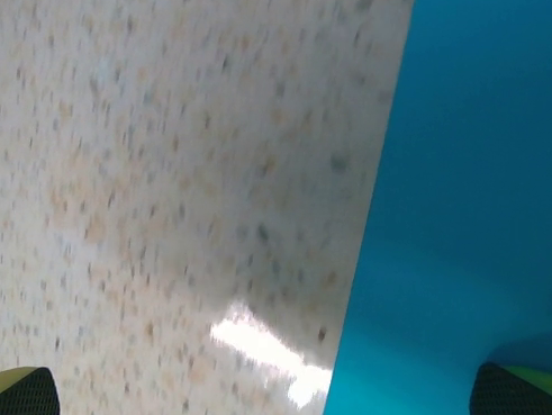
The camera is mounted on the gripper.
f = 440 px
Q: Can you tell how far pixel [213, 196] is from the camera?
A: 12.0 centimeters
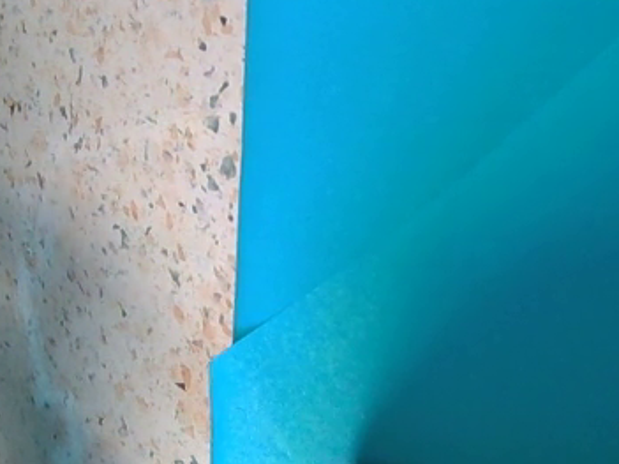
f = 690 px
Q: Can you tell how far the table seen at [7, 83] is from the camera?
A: 15.9 centimeters
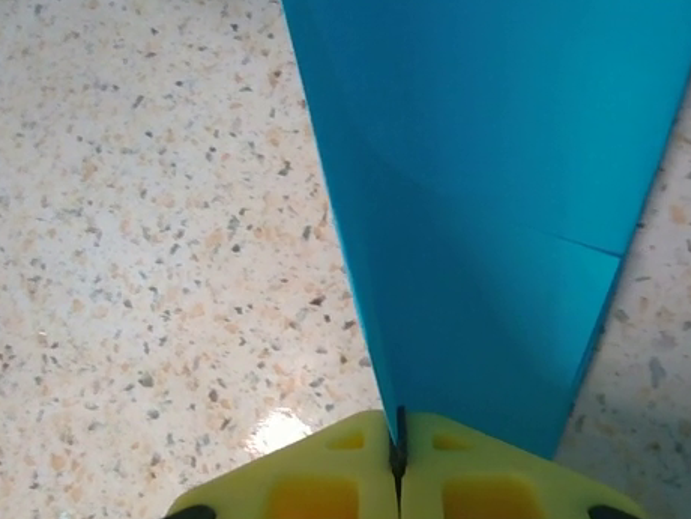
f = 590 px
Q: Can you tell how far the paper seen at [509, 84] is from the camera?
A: 10.9 centimeters
